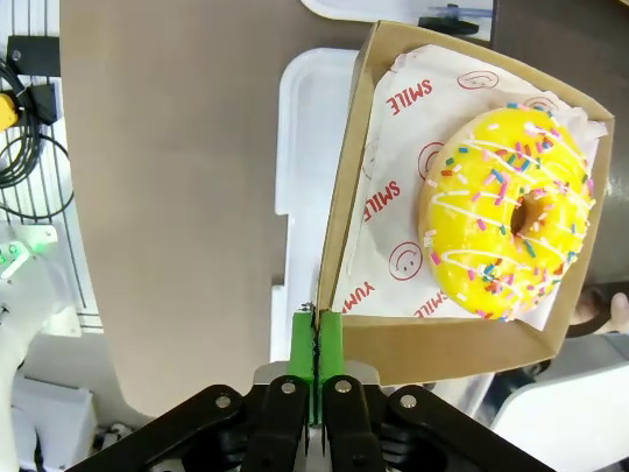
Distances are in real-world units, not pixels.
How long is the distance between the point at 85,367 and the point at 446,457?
2.04 metres

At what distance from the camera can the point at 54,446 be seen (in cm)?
142.5

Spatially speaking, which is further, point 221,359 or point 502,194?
point 221,359

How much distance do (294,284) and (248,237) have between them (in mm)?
84

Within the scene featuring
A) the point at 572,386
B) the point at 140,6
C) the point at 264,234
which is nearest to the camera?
the point at 140,6

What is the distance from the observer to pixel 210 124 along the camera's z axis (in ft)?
1.41

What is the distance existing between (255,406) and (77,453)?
6.390 feet

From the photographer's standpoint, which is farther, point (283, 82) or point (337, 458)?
point (283, 82)

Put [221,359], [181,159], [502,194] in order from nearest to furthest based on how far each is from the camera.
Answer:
1. [502,194]
2. [181,159]
3. [221,359]

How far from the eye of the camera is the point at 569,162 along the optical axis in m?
0.15

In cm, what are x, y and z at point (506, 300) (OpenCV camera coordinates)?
(8.2, 2.7, 16.7)

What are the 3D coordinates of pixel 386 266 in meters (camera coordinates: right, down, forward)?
(0.031, 0.013, 0.178)

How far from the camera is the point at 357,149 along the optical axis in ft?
0.49

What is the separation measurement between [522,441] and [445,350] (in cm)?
92.5

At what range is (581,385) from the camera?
801 millimetres

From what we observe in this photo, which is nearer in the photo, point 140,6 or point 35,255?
point 140,6

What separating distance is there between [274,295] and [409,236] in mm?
355

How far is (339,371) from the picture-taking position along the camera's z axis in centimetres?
11.8

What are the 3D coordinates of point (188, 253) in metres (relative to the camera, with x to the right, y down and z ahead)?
(-0.154, 0.021, 0.499)

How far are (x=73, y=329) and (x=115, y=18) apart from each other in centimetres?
57.7

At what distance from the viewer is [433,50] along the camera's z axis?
144 mm

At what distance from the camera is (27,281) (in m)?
0.57

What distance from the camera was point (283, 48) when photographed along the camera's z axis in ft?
1.32
